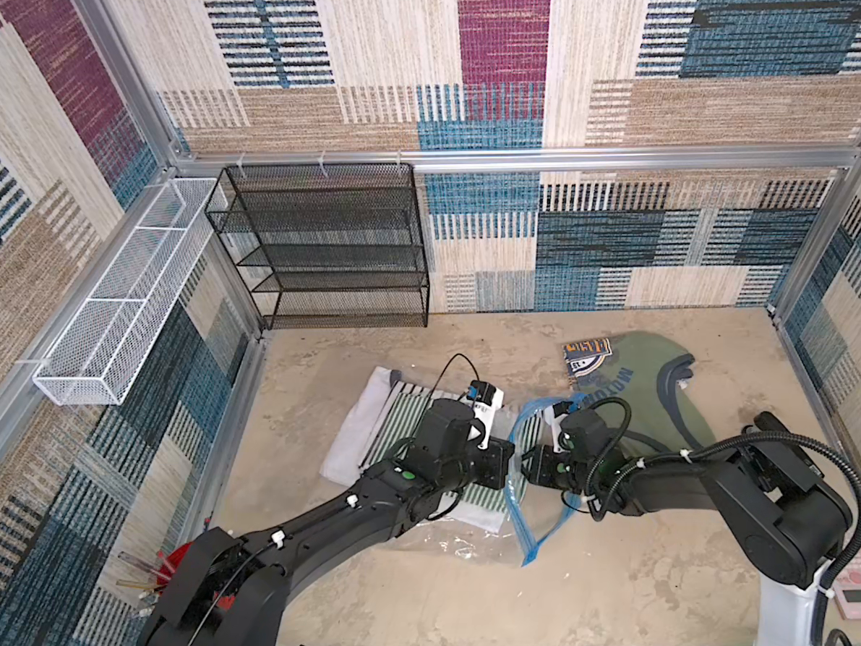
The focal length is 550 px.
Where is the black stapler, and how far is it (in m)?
(765, 425), 0.984 m
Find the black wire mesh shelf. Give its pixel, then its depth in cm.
(308, 241), 111.6 cm
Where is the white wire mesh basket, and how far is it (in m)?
(103, 348), 0.725 m
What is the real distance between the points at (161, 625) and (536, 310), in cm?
95.0
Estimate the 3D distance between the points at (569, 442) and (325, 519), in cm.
38.3
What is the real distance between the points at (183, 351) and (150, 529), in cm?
31.1
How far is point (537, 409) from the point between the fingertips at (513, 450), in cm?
8.0
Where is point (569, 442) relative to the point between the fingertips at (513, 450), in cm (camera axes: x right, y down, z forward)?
8.0, -2.1, -6.2
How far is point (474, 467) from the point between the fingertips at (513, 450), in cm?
13.2
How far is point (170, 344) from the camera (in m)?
0.956
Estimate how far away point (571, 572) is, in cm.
87.4
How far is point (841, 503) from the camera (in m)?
0.533
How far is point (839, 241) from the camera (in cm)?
105.7
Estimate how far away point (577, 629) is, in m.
0.821
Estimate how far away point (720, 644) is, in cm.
81.2
